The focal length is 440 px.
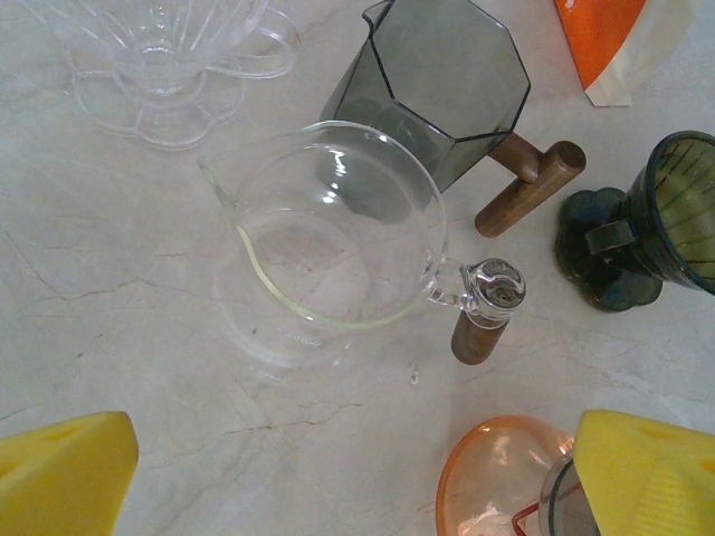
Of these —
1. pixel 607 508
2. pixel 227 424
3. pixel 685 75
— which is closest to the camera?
pixel 607 508

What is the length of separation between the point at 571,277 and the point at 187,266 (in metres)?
0.255

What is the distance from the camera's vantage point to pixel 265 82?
278mm

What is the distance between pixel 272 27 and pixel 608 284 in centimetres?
29.1

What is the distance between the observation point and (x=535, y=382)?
0.934 ft

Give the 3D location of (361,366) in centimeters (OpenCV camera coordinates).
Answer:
(0.6, 5.6, 25.2)

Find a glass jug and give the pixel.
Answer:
(335, 235)

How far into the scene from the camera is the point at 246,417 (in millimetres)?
227

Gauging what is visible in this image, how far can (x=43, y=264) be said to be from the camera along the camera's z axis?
0.215 meters

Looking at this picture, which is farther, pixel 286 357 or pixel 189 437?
pixel 286 357

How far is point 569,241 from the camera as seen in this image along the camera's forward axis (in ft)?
1.010

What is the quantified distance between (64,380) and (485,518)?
23.7 cm

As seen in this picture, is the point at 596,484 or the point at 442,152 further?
the point at 442,152

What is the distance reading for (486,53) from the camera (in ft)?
0.691

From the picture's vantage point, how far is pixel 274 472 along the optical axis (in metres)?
0.225

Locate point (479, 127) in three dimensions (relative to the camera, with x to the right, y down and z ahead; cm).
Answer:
(5.8, -6.4, 19.8)

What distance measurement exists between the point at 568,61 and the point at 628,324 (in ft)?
0.738

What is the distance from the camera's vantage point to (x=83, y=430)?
0.258 feet
